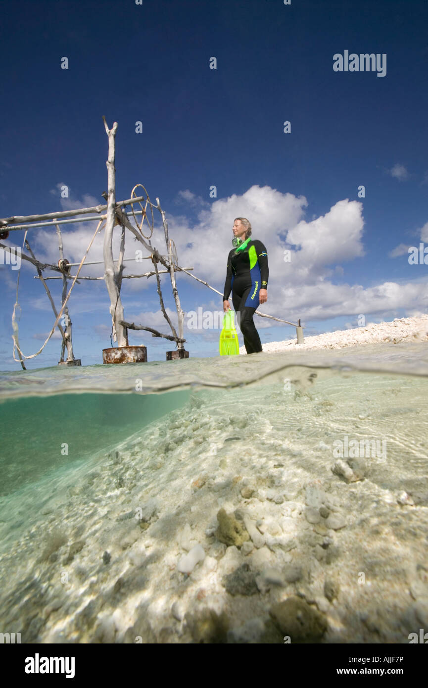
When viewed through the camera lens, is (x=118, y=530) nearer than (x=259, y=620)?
No

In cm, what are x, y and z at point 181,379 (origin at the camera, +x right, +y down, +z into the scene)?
(-66, 73, 527)

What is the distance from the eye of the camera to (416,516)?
7.01 feet

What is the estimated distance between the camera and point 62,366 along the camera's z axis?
7234 millimetres

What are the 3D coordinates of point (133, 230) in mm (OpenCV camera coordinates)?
(-2768, -3880, 8859)

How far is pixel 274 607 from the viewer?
5.36 feet

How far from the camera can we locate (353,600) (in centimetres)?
161

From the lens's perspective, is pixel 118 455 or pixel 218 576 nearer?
pixel 218 576

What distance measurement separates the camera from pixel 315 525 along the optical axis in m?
2.23

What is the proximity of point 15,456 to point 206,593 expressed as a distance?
11.6 metres

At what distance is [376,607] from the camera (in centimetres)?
155

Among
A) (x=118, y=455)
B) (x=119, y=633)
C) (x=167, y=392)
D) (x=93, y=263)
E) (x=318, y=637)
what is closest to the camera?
(x=318, y=637)

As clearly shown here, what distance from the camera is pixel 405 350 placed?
5.55 metres

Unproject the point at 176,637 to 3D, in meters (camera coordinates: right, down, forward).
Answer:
(-0.24, 1.89, 1.66)

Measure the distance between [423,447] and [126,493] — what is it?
4004 mm

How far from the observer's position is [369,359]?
4816mm

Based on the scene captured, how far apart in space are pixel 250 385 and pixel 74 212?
723 centimetres

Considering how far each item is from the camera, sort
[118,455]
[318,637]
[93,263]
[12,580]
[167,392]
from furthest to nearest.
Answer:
[93,263] > [167,392] > [118,455] > [12,580] > [318,637]

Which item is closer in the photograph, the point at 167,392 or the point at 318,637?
the point at 318,637

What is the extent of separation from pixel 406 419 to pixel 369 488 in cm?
232

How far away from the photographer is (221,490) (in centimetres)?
301

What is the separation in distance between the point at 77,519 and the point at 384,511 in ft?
11.9

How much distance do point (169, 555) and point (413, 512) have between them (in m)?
2.14
